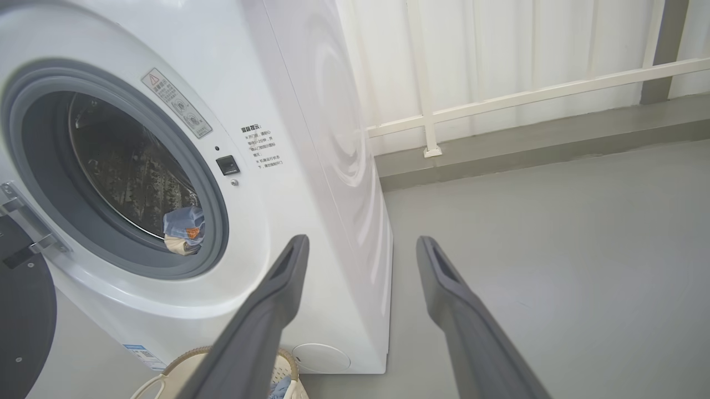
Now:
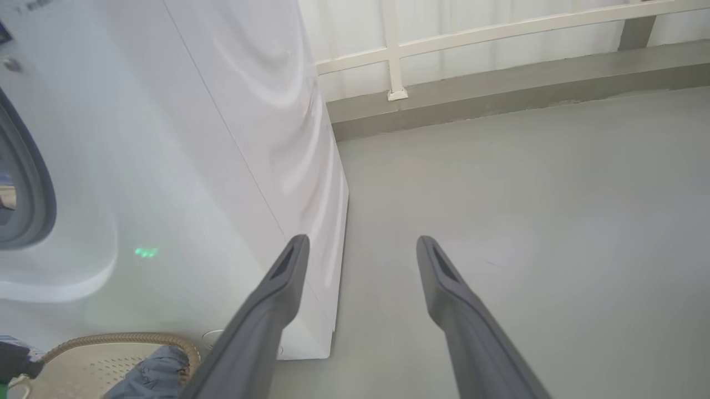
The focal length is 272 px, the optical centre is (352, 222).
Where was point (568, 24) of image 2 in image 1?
[586, 88]
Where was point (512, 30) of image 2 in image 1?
[534, 96]
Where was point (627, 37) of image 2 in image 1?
[647, 93]
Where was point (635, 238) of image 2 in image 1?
[649, 282]
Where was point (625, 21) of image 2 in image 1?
[643, 81]
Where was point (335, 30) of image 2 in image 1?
[380, 103]
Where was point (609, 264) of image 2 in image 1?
[624, 305]
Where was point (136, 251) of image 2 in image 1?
hidden
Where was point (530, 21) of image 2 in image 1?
[549, 88]
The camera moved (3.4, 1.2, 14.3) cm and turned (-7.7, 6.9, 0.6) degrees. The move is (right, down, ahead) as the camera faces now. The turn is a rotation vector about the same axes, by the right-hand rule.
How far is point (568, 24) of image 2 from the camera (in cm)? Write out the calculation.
Same point in image 1: (586, 88)
Lens distortion: too large to triangulate
Depth by eye ≈ 84.7 cm
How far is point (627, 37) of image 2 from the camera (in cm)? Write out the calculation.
Same point in image 1: (647, 93)
Lens distortion: too large to triangulate
Depth by eye ≈ 94.2 cm
